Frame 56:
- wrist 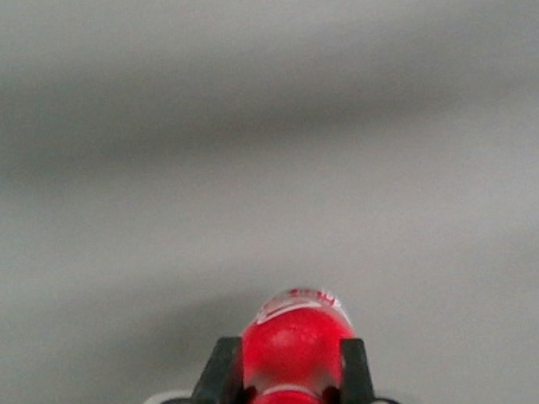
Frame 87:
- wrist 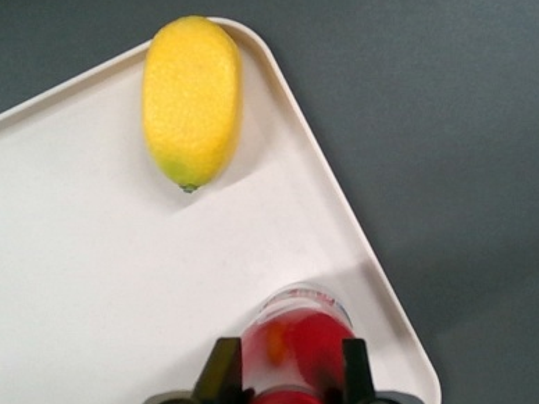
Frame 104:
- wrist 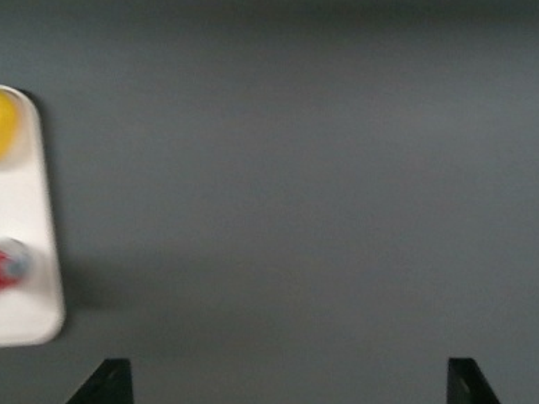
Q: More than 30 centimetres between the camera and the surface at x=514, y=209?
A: Yes.
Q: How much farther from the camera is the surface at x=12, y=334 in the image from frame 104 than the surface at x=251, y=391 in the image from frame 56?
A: 45.3 centimetres.
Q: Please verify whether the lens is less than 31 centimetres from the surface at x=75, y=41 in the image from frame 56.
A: No.
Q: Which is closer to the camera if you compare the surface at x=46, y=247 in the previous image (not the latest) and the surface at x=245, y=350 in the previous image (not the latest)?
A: The surface at x=245, y=350 in the previous image (not the latest).
